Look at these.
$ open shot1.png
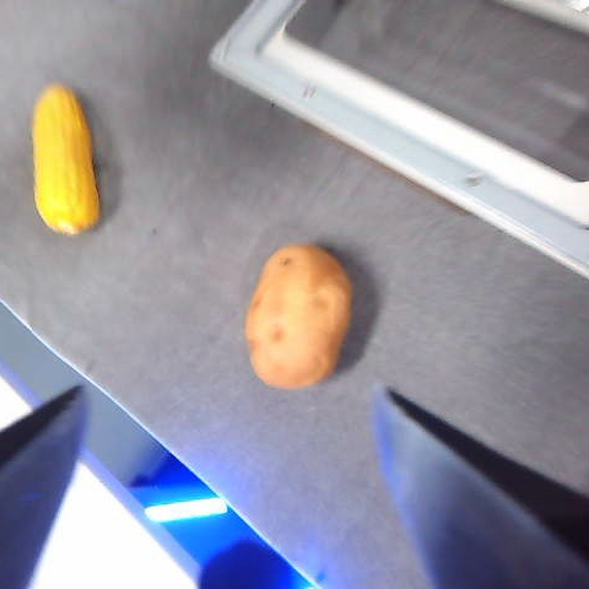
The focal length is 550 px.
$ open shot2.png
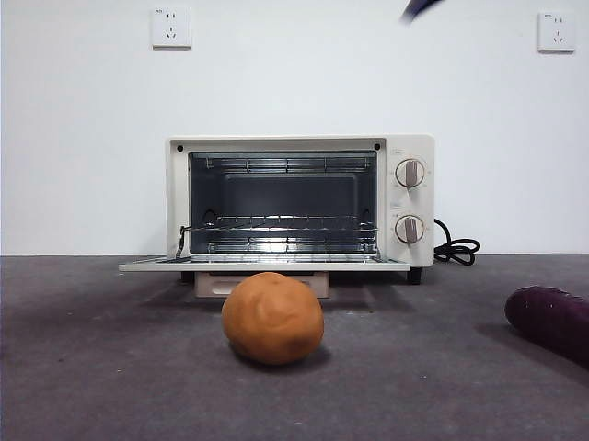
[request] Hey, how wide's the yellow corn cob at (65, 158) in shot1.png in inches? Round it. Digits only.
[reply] 2
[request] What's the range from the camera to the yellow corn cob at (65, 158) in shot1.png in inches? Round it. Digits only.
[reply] 17
